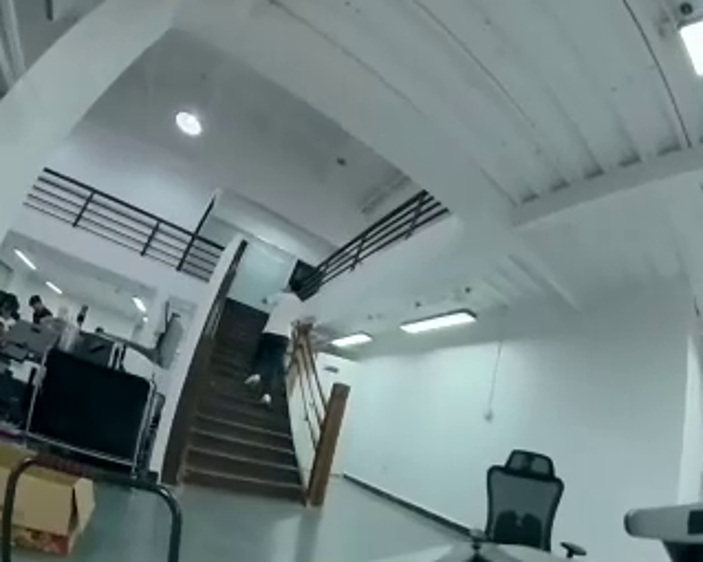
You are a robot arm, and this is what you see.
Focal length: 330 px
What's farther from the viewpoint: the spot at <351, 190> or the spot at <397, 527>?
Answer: The spot at <351, 190> is the farther one.
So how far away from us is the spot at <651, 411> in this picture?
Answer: Approximately 1.63 meters.
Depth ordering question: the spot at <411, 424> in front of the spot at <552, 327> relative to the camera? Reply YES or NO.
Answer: NO
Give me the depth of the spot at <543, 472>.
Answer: Close to 1.58 meters.
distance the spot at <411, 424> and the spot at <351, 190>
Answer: Just about 4.99 meters.
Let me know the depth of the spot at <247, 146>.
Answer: Estimated at 6.95 meters.
